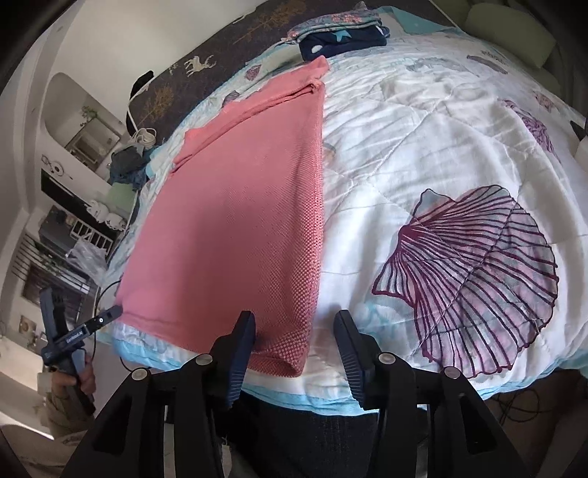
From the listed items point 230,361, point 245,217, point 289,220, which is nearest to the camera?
point 230,361

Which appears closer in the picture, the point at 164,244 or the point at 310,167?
the point at 310,167

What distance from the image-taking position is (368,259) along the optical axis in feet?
0.368

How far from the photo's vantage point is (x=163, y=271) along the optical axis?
219mm

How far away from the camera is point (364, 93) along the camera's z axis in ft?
0.543

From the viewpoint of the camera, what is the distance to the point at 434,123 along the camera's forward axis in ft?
0.356

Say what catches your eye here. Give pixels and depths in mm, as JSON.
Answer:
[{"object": "white quilt", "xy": [423, 147], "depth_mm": 109}]

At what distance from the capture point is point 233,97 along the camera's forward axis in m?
0.673

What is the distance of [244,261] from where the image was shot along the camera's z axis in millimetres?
156

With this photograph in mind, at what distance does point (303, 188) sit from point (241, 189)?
0.230 ft

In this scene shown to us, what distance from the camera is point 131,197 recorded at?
3.346 feet

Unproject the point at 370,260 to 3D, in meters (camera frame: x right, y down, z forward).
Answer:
(0.038, 0.002, 0.112)

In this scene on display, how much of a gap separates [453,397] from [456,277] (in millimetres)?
57

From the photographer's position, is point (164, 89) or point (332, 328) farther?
point (164, 89)

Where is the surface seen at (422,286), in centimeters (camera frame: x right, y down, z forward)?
(5.9, 1.4, 9.3)

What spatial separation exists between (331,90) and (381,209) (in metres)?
0.182

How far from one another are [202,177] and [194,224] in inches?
3.21

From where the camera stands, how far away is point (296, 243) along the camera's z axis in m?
0.135
